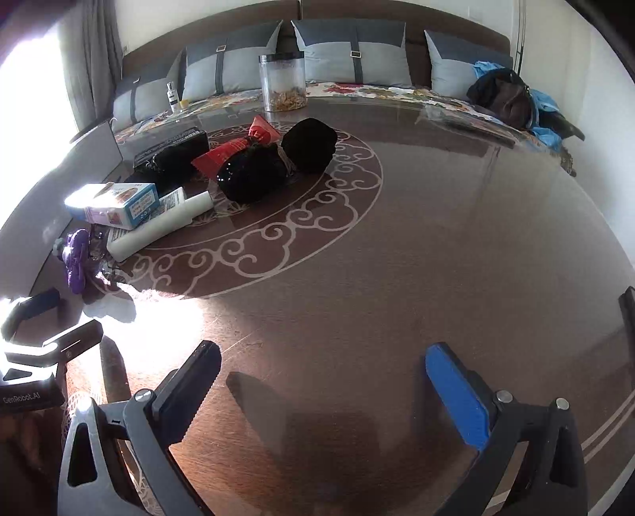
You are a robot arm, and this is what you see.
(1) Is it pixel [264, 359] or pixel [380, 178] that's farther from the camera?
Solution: pixel [380, 178]
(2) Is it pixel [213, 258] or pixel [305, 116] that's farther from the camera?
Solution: pixel [305, 116]
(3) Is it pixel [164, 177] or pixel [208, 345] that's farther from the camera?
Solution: pixel [164, 177]
